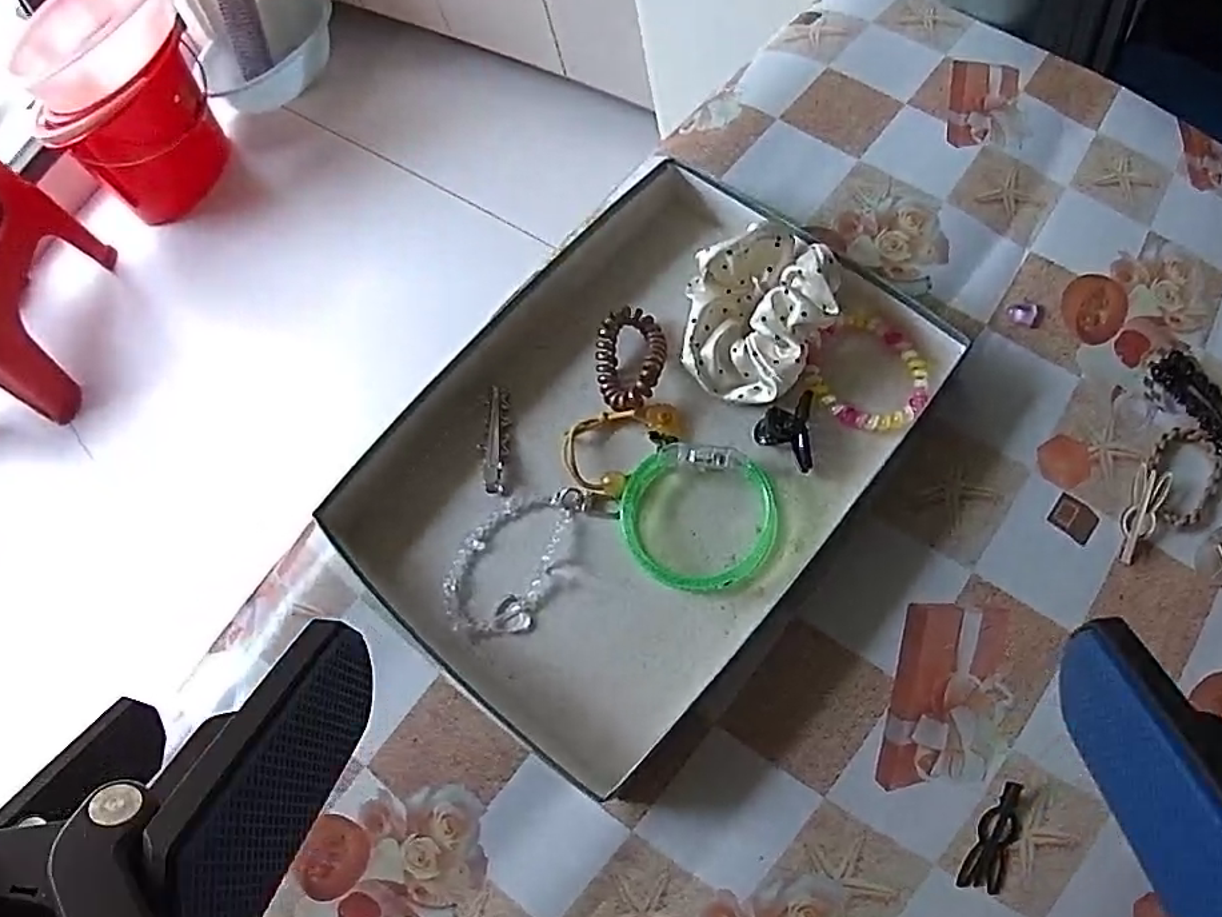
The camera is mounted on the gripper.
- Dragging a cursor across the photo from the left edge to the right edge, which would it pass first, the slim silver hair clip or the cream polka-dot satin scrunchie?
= the slim silver hair clip
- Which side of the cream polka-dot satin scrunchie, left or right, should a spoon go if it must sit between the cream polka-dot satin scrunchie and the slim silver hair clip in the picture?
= left
